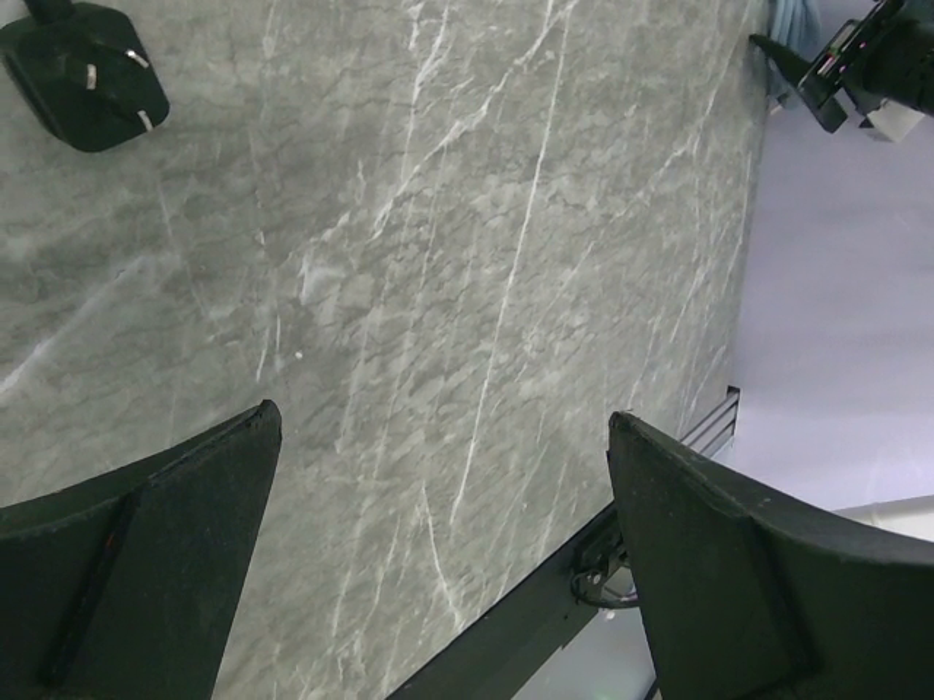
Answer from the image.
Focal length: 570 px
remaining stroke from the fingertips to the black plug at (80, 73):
82 millimetres.
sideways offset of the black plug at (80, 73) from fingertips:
Left: 105 millimetres.
